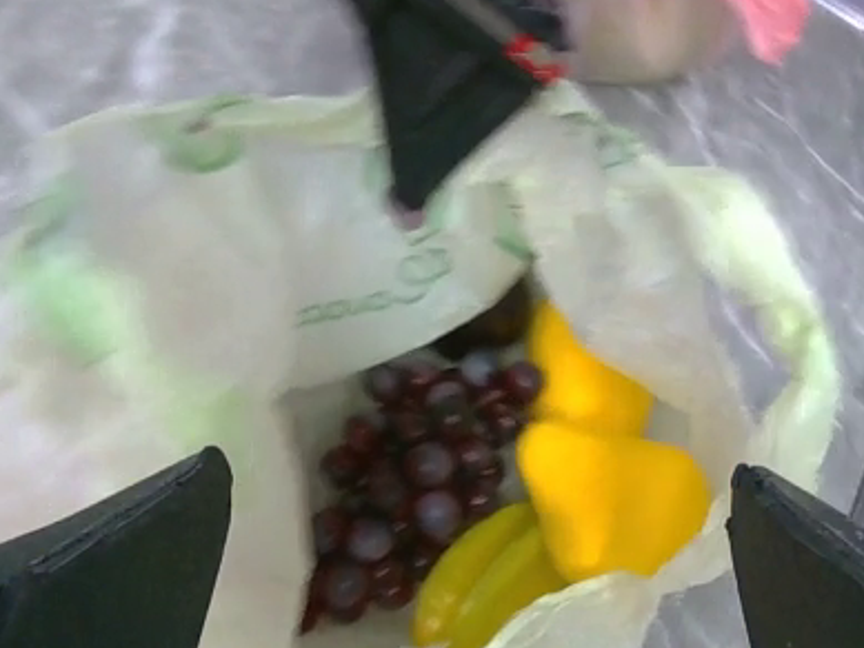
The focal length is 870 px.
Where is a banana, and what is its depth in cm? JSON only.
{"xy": [485, 586], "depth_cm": 39.1}
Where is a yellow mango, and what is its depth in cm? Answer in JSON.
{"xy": [618, 495], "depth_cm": 38.3}
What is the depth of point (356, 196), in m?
0.35
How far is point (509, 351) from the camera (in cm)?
44.0
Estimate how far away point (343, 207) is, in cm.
34.6
